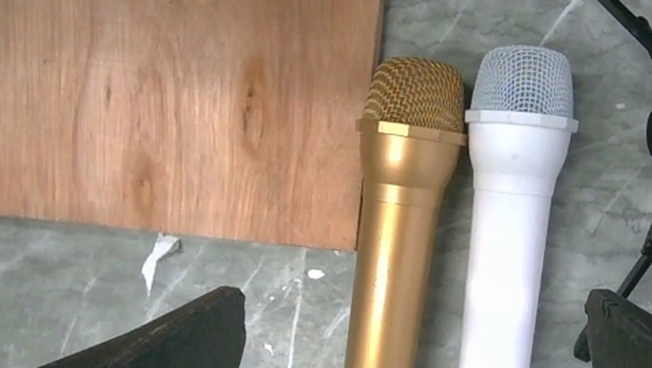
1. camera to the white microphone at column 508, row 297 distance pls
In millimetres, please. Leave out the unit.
248
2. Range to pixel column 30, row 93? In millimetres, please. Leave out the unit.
329
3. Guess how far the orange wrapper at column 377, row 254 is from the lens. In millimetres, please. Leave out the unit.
orange wrapper not visible
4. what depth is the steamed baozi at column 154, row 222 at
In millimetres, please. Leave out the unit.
steamed baozi not found
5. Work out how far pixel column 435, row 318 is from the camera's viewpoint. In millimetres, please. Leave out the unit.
289
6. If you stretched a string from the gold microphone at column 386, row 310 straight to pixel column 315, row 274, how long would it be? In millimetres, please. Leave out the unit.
55
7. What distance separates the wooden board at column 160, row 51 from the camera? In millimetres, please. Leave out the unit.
312
